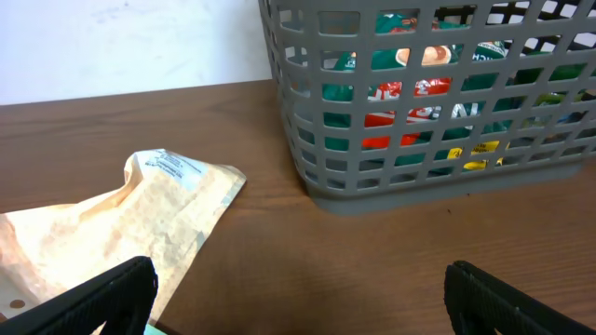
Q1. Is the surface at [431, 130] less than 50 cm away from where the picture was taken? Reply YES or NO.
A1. YES

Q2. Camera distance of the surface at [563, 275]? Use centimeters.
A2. 25.2 cm

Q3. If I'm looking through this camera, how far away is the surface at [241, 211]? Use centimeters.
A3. 32.0 cm

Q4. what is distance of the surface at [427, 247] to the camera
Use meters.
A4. 0.278 m

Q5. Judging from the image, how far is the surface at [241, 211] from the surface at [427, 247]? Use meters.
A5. 0.187 m

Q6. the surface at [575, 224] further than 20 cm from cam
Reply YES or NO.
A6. YES

